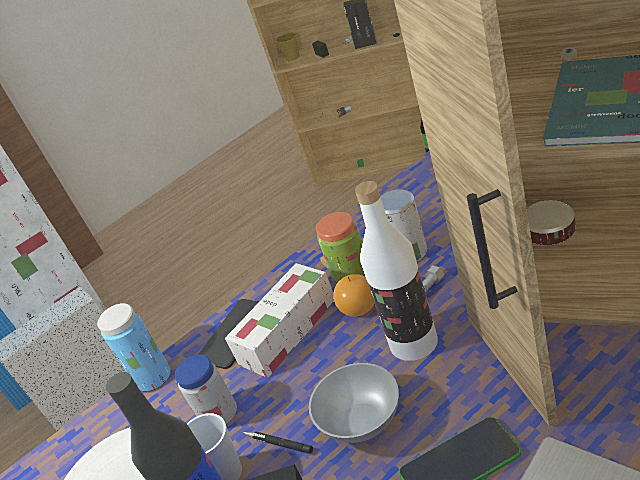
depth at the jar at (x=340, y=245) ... 1.24 metres
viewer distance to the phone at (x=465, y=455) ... 0.96 metres
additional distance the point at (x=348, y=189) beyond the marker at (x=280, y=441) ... 2.19 metres
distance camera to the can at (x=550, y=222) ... 1.20 metres
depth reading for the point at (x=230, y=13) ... 3.67 metres
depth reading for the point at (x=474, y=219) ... 0.78 metres
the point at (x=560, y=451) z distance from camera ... 0.92 metres
